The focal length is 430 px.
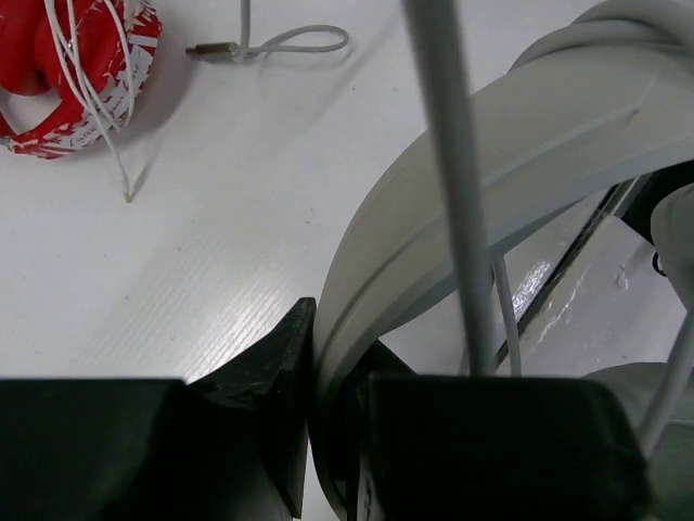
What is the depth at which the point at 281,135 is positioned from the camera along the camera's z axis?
34.6 centimetres

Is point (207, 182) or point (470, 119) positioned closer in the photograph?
point (470, 119)

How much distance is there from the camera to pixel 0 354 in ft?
1.053

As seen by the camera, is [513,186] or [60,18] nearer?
[513,186]

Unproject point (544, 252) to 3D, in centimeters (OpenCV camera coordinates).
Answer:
(16.4, -1.0, 35.2)

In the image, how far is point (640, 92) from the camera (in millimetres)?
75

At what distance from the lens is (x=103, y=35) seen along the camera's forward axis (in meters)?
0.264

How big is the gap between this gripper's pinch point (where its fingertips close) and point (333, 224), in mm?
200

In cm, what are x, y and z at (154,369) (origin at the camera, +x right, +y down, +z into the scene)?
(-14.9, 8.1, 32.7)

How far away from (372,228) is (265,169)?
0.266 meters

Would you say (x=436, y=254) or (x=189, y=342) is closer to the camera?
(x=436, y=254)

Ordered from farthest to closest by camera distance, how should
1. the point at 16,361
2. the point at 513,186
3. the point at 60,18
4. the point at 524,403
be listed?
the point at 16,361 → the point at 60,18 → the point at 513,186 → the point at 524,403

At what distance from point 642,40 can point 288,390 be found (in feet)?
0.326

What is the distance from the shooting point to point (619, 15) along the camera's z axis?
87 millimetres

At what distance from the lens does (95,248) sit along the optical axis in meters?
0.330

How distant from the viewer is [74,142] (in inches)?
11.45

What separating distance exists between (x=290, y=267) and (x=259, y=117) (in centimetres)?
12.5

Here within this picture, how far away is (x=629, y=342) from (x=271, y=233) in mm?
304

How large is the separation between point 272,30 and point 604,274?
340 millimetres

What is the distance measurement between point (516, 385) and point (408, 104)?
35.3cm

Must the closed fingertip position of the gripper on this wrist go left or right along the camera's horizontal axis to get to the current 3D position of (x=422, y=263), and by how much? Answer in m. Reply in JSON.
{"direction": "right", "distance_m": 0.020}

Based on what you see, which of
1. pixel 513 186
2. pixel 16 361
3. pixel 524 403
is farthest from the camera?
pixel 16 361

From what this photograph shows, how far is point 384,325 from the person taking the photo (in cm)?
8.7

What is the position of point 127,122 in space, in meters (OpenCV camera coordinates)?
(-0.159, -0.103, 0.306)

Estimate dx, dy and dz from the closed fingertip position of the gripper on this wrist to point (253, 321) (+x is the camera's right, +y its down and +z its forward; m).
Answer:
(-0.068, 0.028, 0.185)

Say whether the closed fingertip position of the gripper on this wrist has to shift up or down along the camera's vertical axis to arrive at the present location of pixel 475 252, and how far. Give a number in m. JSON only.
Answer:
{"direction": "up", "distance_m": 0.019}

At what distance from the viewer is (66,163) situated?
1.093 feet
